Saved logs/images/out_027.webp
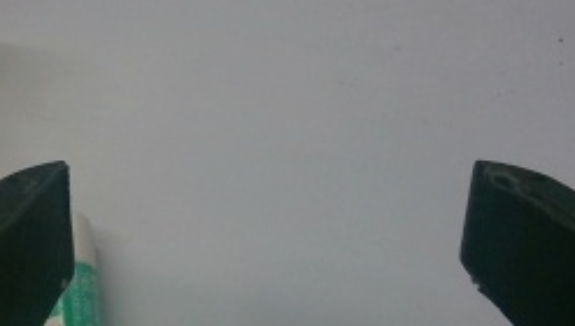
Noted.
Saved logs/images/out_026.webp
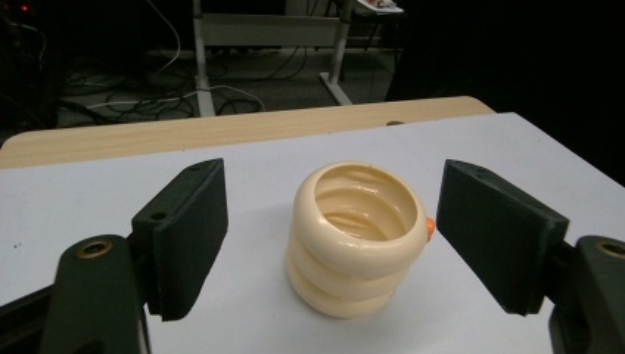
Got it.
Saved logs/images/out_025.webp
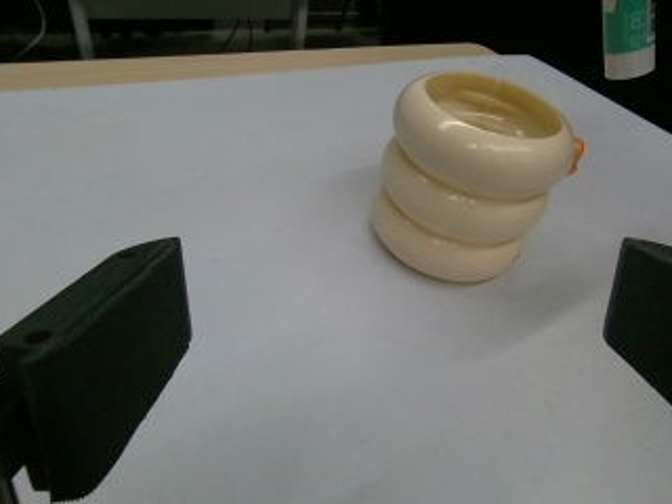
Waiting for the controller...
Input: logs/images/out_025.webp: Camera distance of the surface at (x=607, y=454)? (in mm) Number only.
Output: 212
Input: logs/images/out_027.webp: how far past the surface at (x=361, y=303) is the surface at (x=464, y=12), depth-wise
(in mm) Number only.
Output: 148
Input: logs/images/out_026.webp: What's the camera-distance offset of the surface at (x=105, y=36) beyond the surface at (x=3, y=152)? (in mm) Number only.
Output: 968
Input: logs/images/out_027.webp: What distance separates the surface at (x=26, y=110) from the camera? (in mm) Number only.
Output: 268
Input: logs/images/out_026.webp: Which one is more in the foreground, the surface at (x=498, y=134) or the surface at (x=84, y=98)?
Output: surface at (x=498, y=134)
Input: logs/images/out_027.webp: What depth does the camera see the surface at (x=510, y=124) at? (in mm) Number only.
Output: 280
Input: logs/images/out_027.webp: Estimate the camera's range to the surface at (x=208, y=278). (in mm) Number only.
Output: 207
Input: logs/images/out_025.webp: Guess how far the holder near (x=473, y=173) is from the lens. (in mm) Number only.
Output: 224
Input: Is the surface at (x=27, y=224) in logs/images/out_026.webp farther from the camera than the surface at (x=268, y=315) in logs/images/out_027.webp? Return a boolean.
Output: true
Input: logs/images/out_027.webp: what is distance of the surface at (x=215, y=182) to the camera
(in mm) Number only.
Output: 241
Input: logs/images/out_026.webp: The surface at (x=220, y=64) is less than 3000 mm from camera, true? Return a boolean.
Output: true
